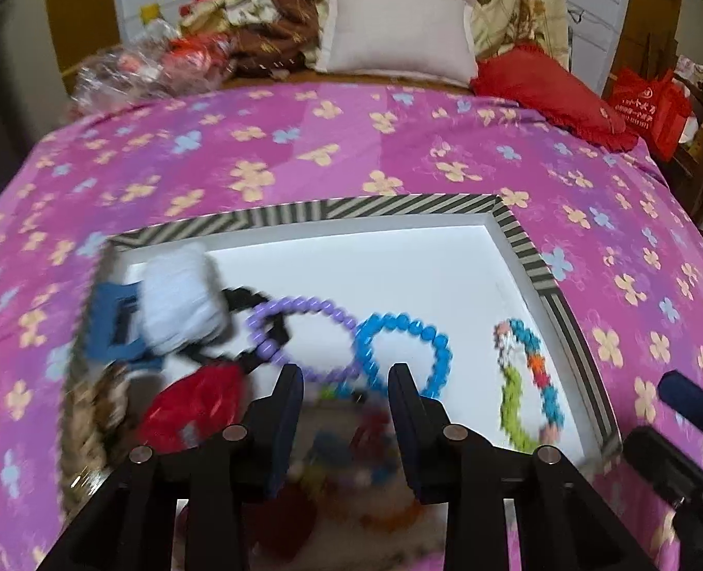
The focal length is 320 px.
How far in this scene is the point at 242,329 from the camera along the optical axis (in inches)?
7.86

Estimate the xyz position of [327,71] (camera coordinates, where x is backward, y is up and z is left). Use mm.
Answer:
(-627, 504, 55)

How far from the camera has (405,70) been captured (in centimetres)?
62.3

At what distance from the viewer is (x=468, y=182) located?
0.317 m

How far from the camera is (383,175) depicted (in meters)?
0.308

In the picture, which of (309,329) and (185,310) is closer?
(185,310)

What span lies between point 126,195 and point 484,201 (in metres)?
0.379

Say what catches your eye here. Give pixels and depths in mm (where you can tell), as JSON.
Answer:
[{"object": "bed", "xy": [399, 150], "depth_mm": 328}, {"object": "striped-rimmed tray", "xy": [528, 249], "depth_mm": 215}, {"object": "bracelets", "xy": [401, 352]}]

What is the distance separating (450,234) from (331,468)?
203 mm

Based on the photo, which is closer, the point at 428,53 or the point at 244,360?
the point at 244,360

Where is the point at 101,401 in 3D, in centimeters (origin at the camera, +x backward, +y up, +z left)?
(-12.1, -6.1, 13.2)

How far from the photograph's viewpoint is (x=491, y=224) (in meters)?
0.259

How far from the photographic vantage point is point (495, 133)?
39.7 centimetres

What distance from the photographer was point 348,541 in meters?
0.126

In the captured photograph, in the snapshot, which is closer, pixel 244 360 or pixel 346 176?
pixel 244 360

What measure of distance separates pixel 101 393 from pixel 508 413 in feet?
0.781

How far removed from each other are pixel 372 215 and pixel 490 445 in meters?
0.199

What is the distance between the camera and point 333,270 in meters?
0.232
